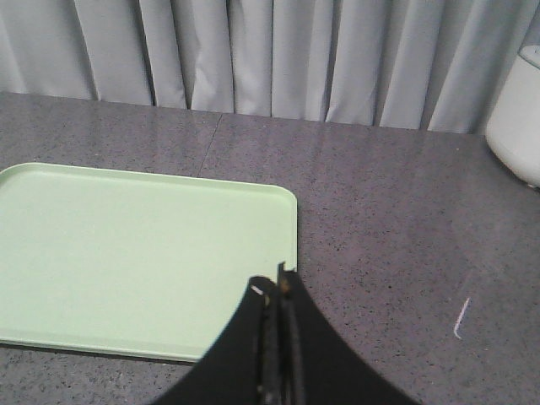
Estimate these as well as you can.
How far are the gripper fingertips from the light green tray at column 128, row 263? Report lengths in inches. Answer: I'd put it at 13.4 inches.
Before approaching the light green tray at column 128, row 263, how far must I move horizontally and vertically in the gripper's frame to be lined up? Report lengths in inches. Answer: Shift 5.7 inches to the left and 5.7 inches down.
